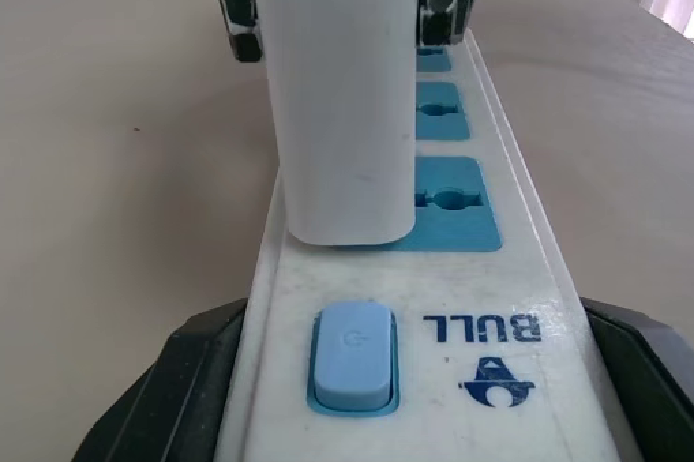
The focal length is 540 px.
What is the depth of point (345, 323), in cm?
8.2
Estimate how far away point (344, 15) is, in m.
0.069
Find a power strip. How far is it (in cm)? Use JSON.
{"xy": [435, 398], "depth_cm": 7.6}
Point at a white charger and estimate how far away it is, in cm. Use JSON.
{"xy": [334, 91], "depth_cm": 7.6}
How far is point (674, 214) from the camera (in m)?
0.168
